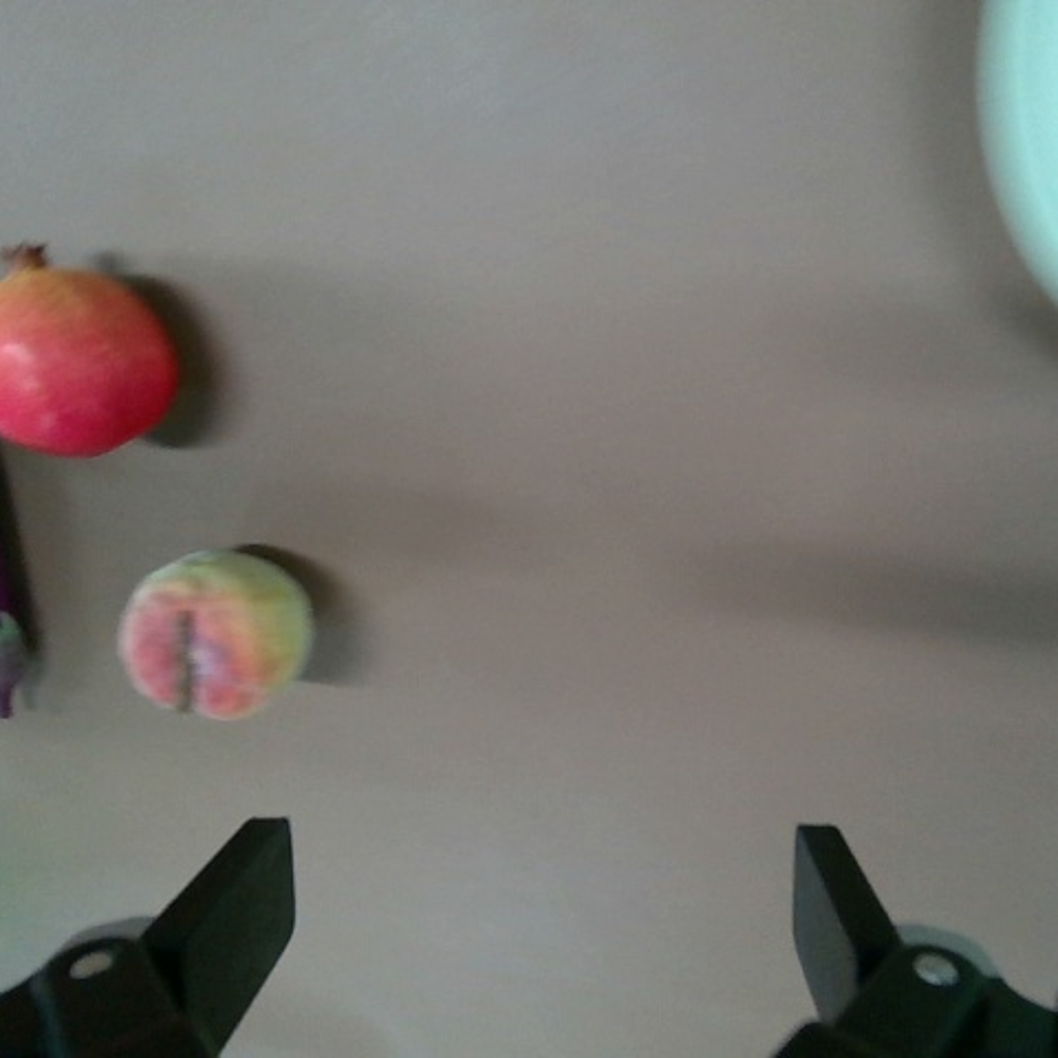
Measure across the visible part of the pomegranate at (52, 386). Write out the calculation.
True span ≈ 7.9 cm
Opposite edges: (25, 449), (102, 273)
Span in pixels = √((102 − 25)² + (449 − 273)²) = 192 px
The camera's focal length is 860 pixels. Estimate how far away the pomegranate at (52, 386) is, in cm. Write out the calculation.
Distance from the camera = focal length × true span / span in pixels = 860 × 7.9 / 192 = 35.4 cm
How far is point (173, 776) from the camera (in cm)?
49.3
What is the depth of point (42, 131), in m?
0.361
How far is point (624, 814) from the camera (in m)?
0.422
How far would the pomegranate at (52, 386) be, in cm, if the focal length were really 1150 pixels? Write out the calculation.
Distance from the camera = focal length × true span / span in pixels = 1150 × 7.9 / 192 = 47.3 cm
